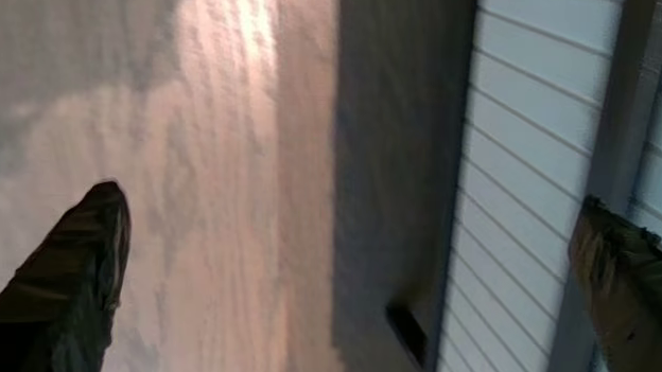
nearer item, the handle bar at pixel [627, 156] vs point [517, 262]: The handle bar at pixel [627, 156]
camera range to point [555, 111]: 31.4 cm
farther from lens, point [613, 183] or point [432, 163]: Point [432, 163]
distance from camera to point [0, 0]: 42.4 cm
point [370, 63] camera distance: 50.7 cm
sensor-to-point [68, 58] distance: 44.8 cm
